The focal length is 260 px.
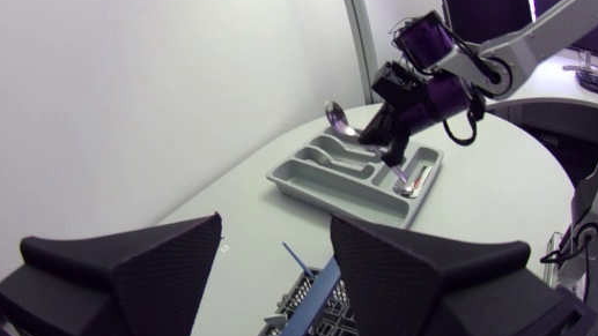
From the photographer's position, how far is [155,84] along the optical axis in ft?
2.001

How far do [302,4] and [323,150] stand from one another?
0.650 meters

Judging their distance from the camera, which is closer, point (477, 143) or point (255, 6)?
point (477, 143)

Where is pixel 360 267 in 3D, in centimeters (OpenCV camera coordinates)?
(2.1, 3.3, 8.2)

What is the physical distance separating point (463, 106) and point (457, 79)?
3.4 cm

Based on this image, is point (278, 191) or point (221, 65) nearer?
point (278, 191)

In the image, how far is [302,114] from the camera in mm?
1042

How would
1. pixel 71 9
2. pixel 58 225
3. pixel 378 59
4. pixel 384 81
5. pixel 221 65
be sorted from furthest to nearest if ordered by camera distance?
pixel 378 59, pixel 221 65, pixel 58 225, pixel 71 9, pixel 384 81

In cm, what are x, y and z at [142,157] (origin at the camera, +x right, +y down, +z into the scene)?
(-42.8, -2.4, 63.1)

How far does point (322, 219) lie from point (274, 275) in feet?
0.527

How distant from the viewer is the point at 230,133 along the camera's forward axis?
82.4 centimetres

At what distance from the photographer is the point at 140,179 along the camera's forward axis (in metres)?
0.638

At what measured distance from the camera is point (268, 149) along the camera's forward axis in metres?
0.880

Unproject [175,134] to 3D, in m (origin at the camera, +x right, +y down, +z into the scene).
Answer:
(-0.354, -0.094, 0.689)

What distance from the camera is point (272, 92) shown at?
0.906 m

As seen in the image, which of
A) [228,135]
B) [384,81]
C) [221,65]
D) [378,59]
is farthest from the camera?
[378,59]

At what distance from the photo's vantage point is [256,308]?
0.411 m

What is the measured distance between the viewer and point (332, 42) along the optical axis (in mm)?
1082

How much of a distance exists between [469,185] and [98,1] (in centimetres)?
100.5

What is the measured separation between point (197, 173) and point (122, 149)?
0.251 meters

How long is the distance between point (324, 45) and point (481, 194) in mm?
871

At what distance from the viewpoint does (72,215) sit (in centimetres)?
49.5
